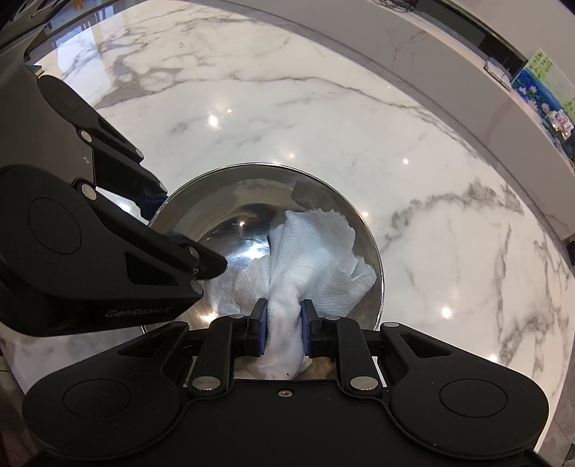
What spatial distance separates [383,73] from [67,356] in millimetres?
1440

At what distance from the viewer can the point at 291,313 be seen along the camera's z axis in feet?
0.425

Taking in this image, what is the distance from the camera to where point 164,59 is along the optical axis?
0.966 ft

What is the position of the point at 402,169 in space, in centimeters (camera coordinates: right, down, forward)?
(12.7, -7.9, 26.8)

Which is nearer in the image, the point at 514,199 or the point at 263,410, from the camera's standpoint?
the point at 263,410

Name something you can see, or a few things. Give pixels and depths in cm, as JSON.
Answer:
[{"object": "crumpled white paper towel", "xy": [316, 258], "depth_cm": 14.6}, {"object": "white marble counter", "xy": [413, 150], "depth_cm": 28.3}, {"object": "shiny steel bowl", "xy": [252, 186], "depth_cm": 14.7}]

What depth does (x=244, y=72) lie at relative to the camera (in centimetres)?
29.4

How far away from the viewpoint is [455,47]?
78.8 cm

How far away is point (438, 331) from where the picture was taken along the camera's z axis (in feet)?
0.675

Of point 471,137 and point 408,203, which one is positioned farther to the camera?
point 471,137

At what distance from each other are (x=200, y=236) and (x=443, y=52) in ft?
4.259

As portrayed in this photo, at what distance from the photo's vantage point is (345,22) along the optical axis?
3.261 ft

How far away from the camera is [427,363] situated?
2.40 inches

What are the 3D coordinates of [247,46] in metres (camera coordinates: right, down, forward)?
(-0.058, -0.294, 0.324)

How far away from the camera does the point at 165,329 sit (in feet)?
0.271

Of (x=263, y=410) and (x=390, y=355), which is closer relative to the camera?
(x=263, y=410)

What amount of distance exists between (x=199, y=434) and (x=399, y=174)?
283 millimetres

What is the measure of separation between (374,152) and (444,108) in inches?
45.09
